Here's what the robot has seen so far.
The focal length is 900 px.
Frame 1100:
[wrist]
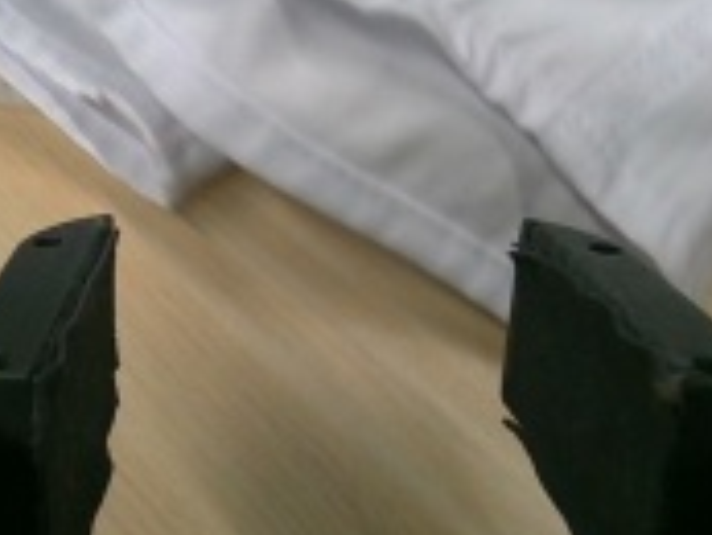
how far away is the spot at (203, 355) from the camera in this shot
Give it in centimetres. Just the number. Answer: 13.3
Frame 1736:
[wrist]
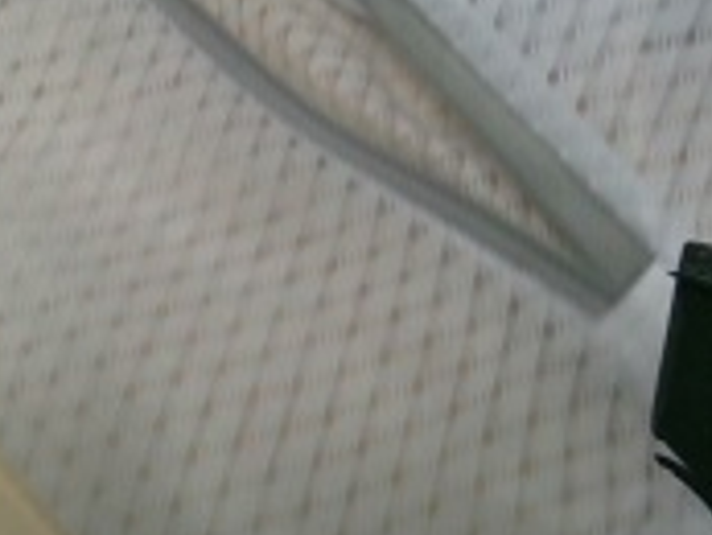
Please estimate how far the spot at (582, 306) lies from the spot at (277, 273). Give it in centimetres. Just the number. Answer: 5.0
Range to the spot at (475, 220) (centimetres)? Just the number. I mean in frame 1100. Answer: 12.5
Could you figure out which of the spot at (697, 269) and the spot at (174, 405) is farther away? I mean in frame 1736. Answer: spot at (174, 405)
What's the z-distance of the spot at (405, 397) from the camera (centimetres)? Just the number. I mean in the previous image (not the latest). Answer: 13.2
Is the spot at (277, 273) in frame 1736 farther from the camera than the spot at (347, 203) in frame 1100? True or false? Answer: True.
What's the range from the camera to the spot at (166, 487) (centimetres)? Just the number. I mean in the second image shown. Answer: 13.7
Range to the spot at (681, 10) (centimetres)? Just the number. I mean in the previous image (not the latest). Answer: 13.3
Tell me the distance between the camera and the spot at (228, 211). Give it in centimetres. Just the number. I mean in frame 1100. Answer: 14.1
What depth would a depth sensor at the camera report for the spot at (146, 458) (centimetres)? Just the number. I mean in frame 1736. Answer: 13.9
